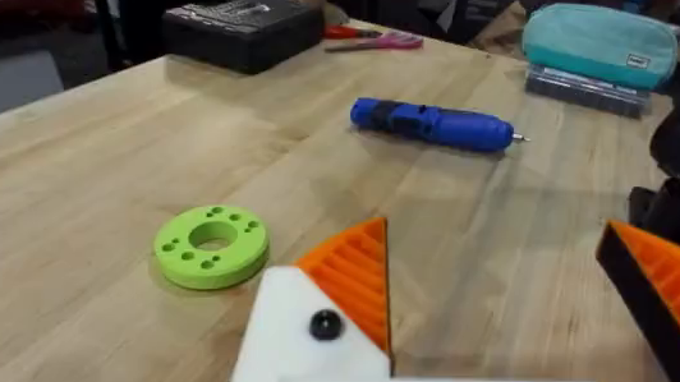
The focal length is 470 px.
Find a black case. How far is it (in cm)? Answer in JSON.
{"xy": [244, 33], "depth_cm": 67.1}
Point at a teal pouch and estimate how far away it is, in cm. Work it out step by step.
Pixel: (611, 45)
Edges: (526, 24), (676, 62)
Size in pixels = sqrt((676 - 526)^2 + (62 - 24)^2) = 155 px
True size: about 23.3 cm
Depth = focal length * true size / size in pixels = 470 * 23.3 / 155 = 70.7 cm
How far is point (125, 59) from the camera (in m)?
2.473
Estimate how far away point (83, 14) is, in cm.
293.7
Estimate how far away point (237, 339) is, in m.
0.332
